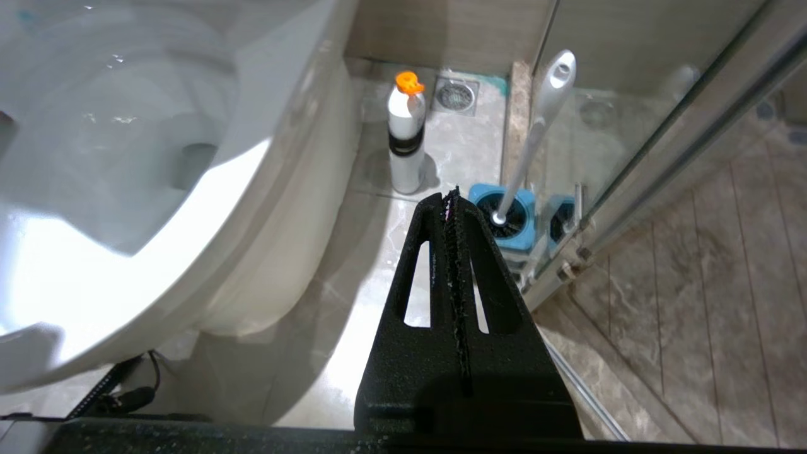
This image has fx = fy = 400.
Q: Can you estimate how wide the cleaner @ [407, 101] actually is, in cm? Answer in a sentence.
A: The cleaner @ [407, 101] is roughly 5.5 cm across.
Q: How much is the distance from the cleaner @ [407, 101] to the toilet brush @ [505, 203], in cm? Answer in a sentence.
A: The distance separating the cleaner @ [407, 101] and the toilet brush @ [505, 203] is roughly 20.4 cm.
